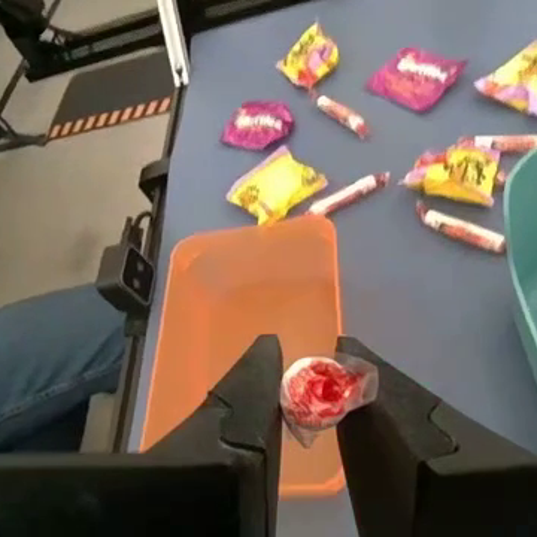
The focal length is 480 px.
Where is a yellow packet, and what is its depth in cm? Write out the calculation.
Location: (281, 184)
Endpoints: (247, 210), (305, 165)
Size in pixels = √((305 - 247)² + (210 - 165)²) = 73 px
Real size ≈ 6.8 cm
Distance from the camera = focal length × real size / size in pixels = 480 × 6.8 / 73 = 44.7 cm
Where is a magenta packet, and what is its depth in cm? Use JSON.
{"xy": [416, 76], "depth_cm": 48.7}
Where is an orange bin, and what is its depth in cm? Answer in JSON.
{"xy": [254, 275], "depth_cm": 40.0}
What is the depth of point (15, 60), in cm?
278.8
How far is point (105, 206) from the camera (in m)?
1.791
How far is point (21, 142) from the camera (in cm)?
224.7
